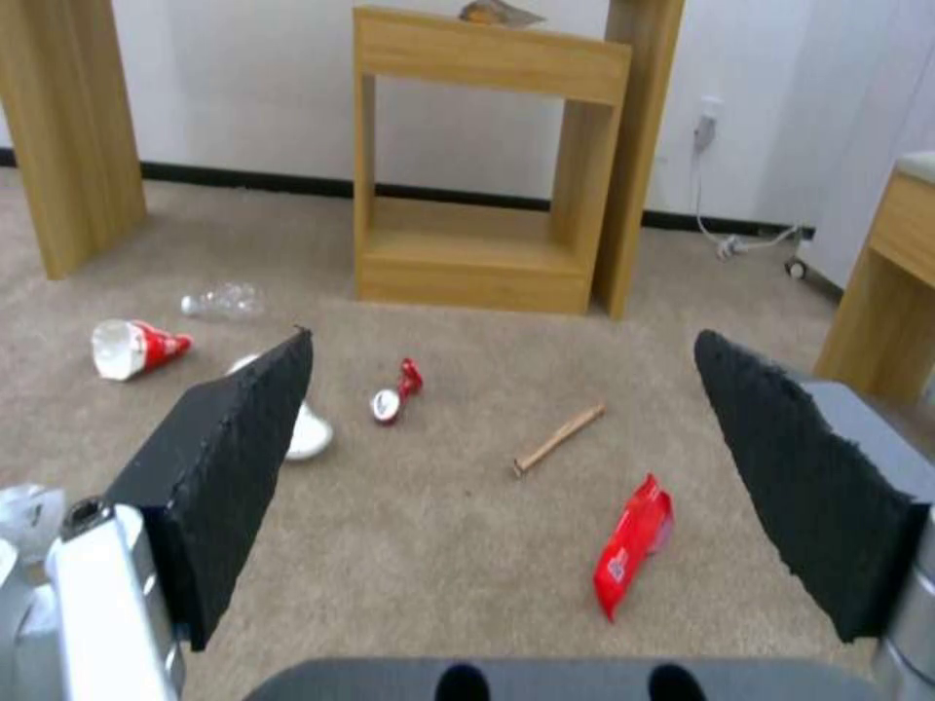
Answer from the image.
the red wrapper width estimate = 5.7 centimetres
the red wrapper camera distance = 65.5 centimetres
